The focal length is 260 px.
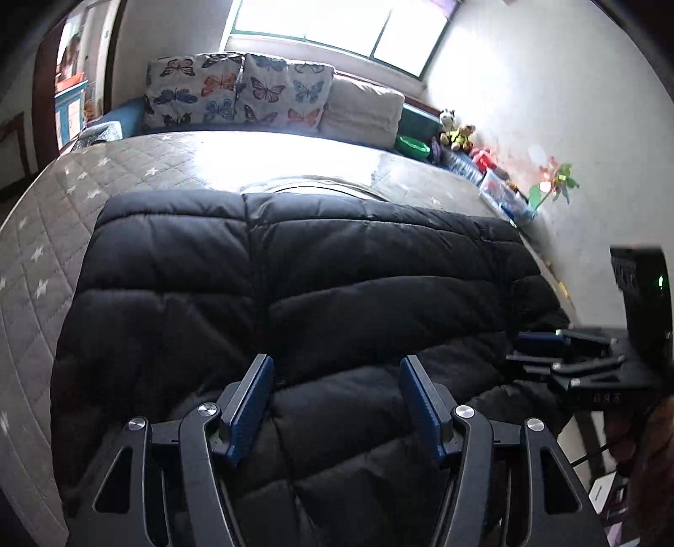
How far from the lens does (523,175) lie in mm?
1605

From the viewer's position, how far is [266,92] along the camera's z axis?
51.30 inches

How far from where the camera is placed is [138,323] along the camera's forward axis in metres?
0.11

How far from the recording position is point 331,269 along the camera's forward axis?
0.537ft

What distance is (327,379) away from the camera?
134 millimetres

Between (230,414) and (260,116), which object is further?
(260,116)

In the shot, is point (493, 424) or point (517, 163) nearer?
point (493, 424)

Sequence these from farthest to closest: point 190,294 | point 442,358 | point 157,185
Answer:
point 157,185
point 442,358
point 190,294

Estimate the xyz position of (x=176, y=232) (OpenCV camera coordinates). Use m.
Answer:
(-0.102, -0.037, 0.141)

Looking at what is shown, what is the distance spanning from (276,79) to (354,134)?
731mm

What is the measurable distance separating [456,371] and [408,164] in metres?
0.69

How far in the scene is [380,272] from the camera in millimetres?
174

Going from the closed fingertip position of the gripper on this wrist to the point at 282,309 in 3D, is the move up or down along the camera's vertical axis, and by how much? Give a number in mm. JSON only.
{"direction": "up", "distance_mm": 24}

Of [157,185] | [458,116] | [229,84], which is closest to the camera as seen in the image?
[157,185]

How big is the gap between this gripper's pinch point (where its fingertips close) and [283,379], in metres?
0.03

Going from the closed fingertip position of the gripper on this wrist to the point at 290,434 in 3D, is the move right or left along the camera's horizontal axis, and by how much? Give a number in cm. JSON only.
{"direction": "left", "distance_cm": 2.1}

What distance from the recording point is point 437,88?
217.4 cm

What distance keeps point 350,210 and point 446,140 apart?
8.261ft

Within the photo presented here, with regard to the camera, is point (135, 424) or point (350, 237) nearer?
point (135, 424)

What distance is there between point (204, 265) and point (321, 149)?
528mm

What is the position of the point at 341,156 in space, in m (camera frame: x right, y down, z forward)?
(0.012, -0.318, 0.559)

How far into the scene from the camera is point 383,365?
14.7 centimetres

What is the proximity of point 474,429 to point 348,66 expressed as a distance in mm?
2986

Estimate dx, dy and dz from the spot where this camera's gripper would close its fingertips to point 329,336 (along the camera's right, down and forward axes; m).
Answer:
(-0.003, -0.009, 0.013)

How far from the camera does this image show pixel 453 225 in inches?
9.31

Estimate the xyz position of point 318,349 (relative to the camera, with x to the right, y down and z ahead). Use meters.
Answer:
(-0.010, 0.032, 0.140)

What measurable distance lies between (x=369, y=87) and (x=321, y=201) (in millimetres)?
2042
